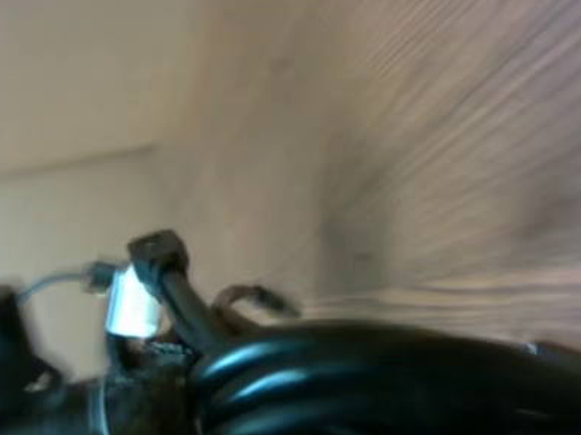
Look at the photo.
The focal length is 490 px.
Q1. Estimate the camera's range to point [89, 262].
A1. approx. 96.2 centimetres

Q2. Where along the depth axis is point [54, 115], counting from the camera?
A2. approx. 75.1 centimetres

Q3. Give me the direct distance from point [35, 84] to point [244, 12].
A3. approx. 36.6 centimetres

Q4. please estimate depth for point [375, 193]
A4. approx. 35.0 centimetres

